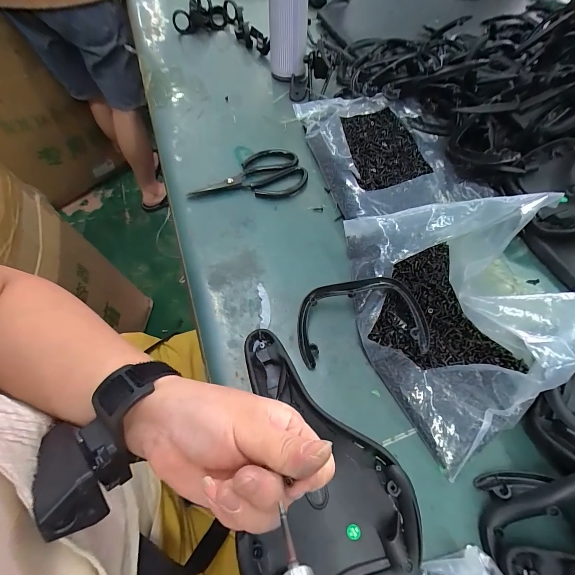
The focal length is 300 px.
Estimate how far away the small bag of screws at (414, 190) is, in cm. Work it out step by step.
Edge pixels: (294, 106), (493, 194)
Real size ~ 33.3 cm
Size in the image = sqrt((493 - 294)**2 + (194 - 106)**2) = 218 px
Depth = focal length * real size / size in the image = 300 * 33.3 / 218 = 45.8 cm
